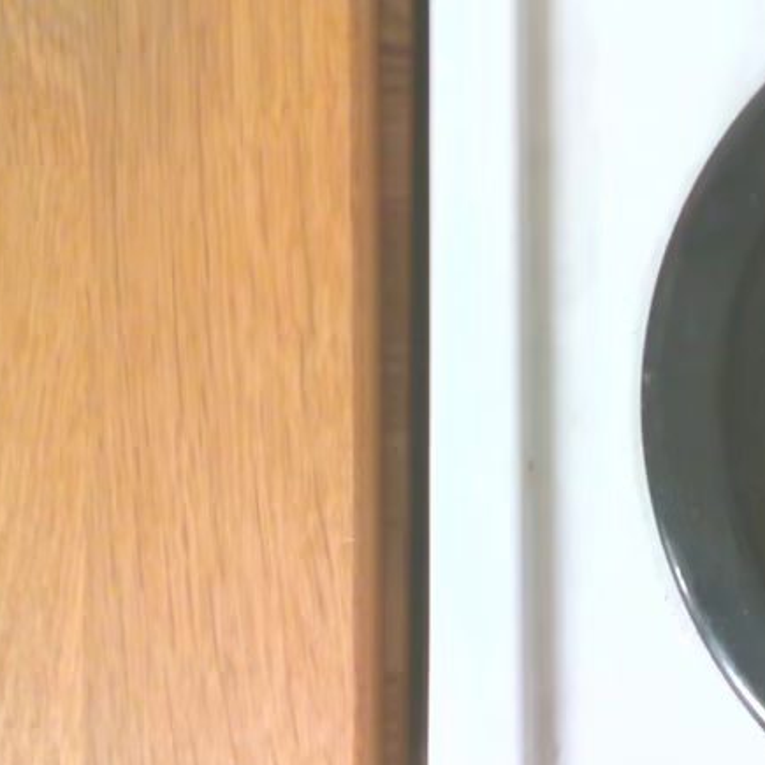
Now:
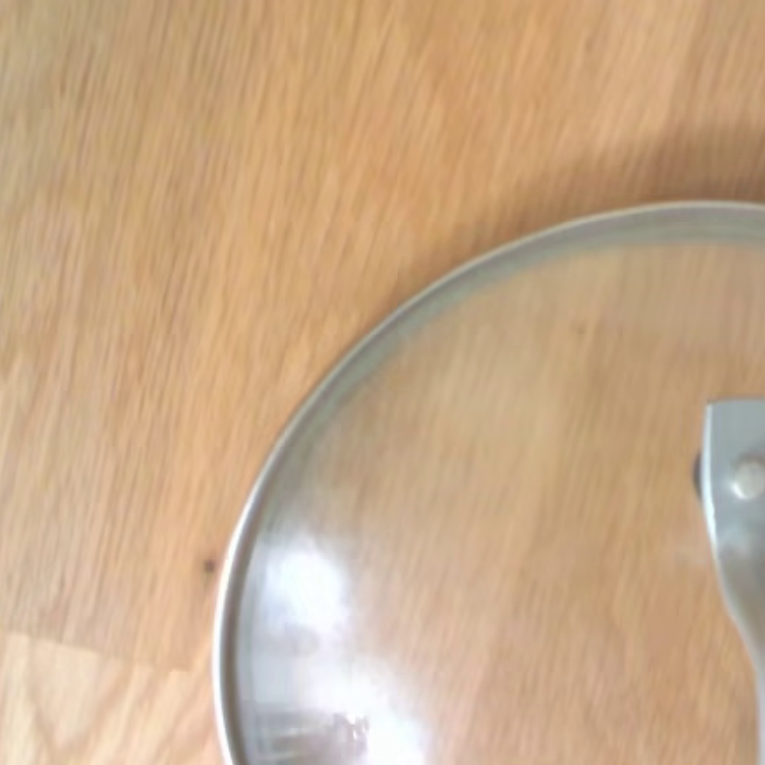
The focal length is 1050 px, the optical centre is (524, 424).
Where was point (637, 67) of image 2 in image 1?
out of view
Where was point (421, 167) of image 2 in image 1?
out of view
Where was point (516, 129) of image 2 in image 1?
out of view
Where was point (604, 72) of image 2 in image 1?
out of view
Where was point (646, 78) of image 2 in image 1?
out of view
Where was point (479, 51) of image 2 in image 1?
out of view
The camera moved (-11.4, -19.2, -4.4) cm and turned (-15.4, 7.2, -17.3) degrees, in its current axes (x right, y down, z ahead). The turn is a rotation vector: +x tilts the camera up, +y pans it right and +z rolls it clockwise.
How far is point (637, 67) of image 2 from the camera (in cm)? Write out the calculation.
Match in image 1: out of view, so can't triangulate
Depth by eye: about 18.1 cm
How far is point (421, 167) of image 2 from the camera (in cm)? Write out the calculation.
Match in image 1: out of view, so can't triangulate
Depth by eye: about 18.4 cm
